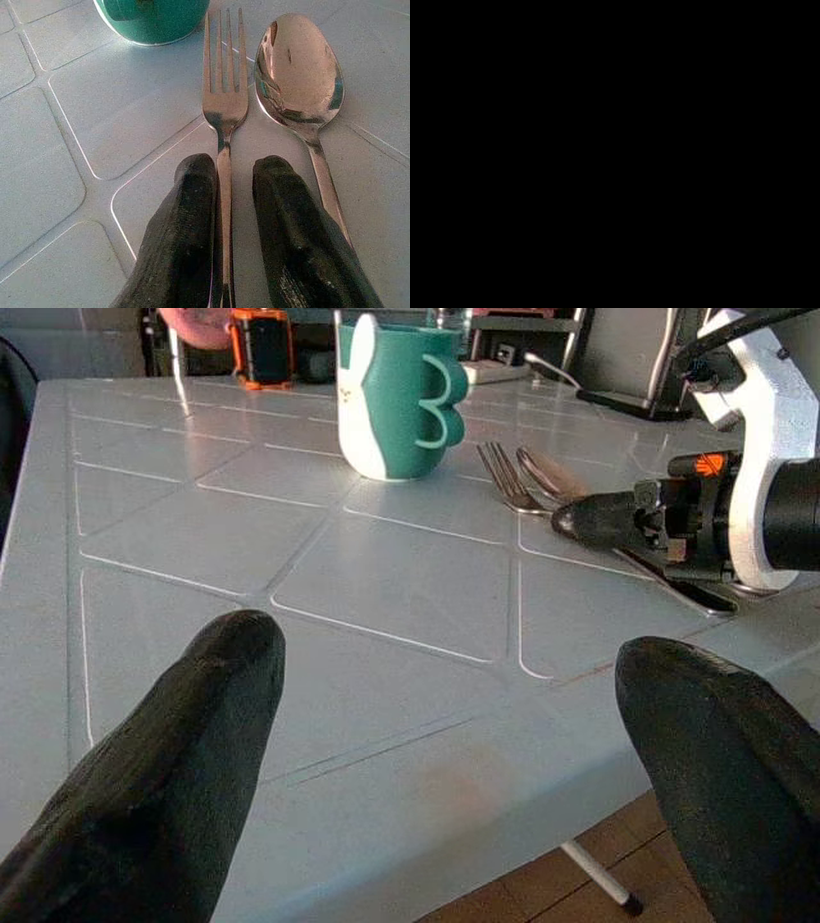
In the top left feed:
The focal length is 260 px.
> So how far away from us is the fork located at column 225, row 105 in this picture? I need it in millimetres. Roughly is fine.
131 mm
> The point at column 300, row 121 is how far from the camera? I need it in millimetres. Roughly is fine.
116 mm
> Which is closer: the point at column 273, row 174, the spoon located at column 300, row 70?
the point at column 273, row 174
> Distance from the point at column 362, row 126 to the point at column 300, row 121? I need it in millimetres. Roughly is fine.
30 mm
> Measure the fork located at column 225, row 105 to the spoon located at column 300, row 70, straight line. I need it in millimetres. Roughly is fine.
38 mm
